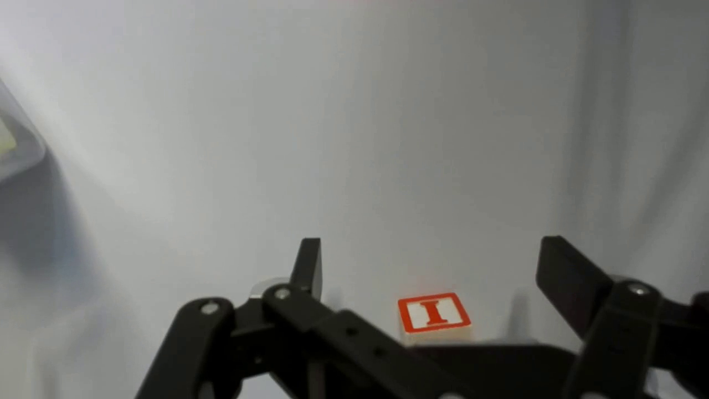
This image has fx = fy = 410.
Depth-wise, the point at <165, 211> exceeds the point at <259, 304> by 3.0 inches.
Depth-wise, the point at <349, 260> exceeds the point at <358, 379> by 4.7 inches.
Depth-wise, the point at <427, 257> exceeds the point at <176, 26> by 1.3 inches.
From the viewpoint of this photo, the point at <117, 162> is 7.1 inches away.
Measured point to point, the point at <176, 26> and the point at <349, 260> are 5.0 inches apart.
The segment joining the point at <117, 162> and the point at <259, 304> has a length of 4.5 inches.
